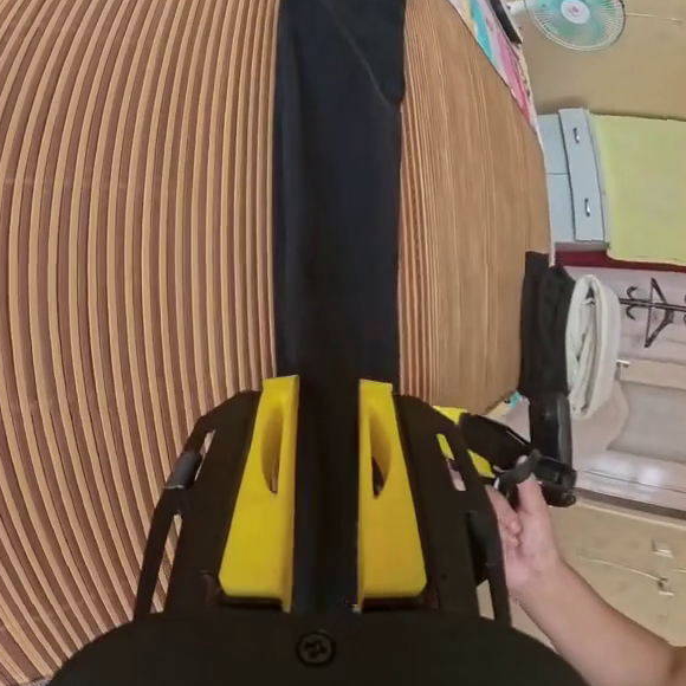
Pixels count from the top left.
Quick one: depth of pixel 102,571 in millimetres?
Around 137 millimetres.
Pixel 414,238 or pixel 230,298, farther from camera?
Pixel 414,238.
Distance of pixel 239,194 from the lens in millimetres?
Around 215 millimetres.
the depth at pixel 78,634 in millimetres?
Around 113 millimetres.
If I'm looking through this camera, how far away is pixel 219,227 in millimetres?
Around 205 millimetres.
the camera and pixel 58,288 more than 270 millimetres apart? Reply YES or NO.
NO.
